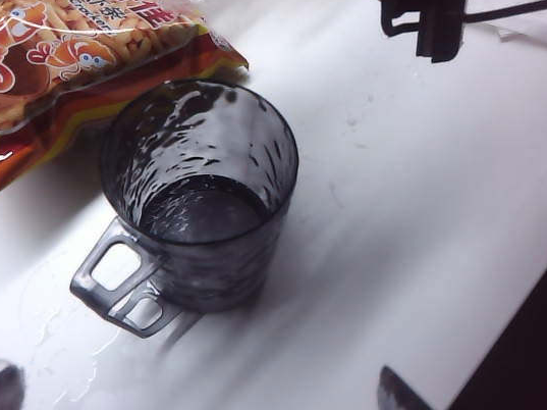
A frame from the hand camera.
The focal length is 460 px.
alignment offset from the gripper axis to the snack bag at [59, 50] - left: 9 centimetres; up: 3 centimetres
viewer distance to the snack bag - 24 centimetres
